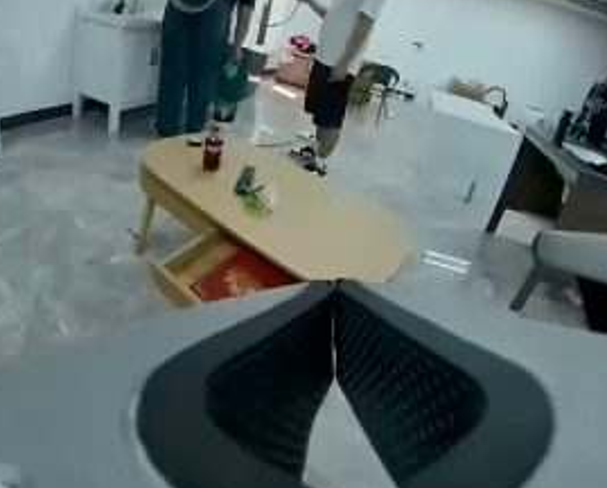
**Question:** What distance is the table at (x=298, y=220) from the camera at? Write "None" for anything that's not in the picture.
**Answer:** It's 1.1 m away.

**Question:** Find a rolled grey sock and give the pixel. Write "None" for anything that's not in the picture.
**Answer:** None

